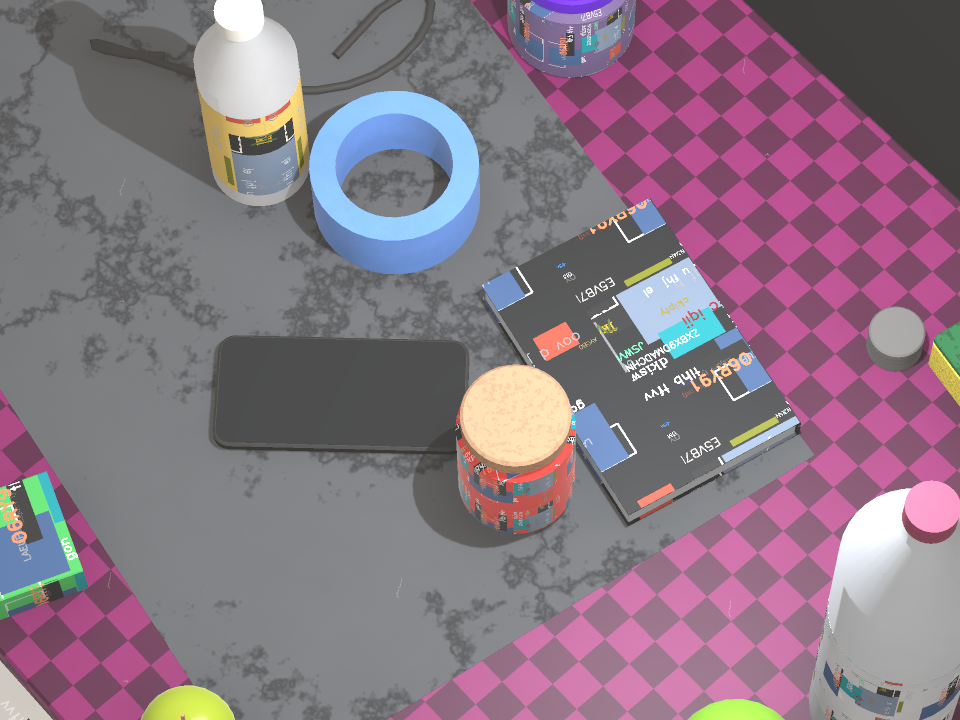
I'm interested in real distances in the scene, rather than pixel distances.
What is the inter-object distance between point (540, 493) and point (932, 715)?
0.276 meters

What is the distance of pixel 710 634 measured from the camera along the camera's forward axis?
217.5 cm

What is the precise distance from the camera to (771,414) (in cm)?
221.6

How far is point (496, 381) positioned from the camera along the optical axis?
213.1 centimetres

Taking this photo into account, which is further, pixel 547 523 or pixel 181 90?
pixel 181 90

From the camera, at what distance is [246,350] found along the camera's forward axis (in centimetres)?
225.2

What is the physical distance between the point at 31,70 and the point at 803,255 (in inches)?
20.86

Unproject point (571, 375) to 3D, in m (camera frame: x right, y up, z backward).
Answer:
(0.058, -0.010, -2.230)

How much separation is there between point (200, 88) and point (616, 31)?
289 millimetres

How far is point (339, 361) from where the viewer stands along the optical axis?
2248mm

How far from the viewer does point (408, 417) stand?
87.83 inches

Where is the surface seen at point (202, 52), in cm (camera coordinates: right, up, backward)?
(-17.2, 19.1, -218.3)

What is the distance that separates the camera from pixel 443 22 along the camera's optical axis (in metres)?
2.363

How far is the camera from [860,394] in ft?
7.358

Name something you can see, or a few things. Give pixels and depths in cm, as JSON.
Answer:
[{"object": "jar", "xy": [516, 449], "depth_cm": 211.2}]

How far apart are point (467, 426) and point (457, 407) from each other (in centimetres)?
11.5
